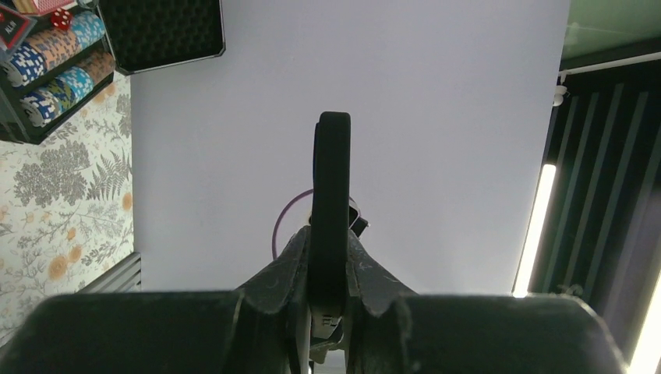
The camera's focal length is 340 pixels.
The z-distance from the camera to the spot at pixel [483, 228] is 817 millimetres.
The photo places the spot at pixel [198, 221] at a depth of 792 millimetres.
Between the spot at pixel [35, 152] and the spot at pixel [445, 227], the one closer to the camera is the spot at pixel [35, 152].
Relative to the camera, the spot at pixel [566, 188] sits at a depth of 2195 millimetres.
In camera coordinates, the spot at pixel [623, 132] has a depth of 1816 millimetres.
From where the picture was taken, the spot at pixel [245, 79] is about 732 millimetres away.
